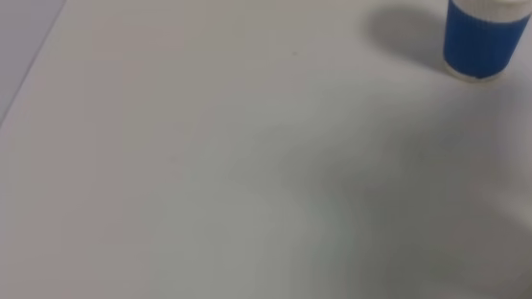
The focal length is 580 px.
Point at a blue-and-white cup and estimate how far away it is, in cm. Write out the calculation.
Position in the image: (484, 28)
Endpoints: (445, 40), (519, 40)
Apparent span = 519 − 445 = 74 px
Physical span ≈ 5.6 cm
Depth = focal length × physical span / apparent span = 580 × 5.6 / 74 = 43.9 cm
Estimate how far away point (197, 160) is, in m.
0.439
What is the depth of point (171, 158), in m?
0.440
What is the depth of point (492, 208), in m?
0.407
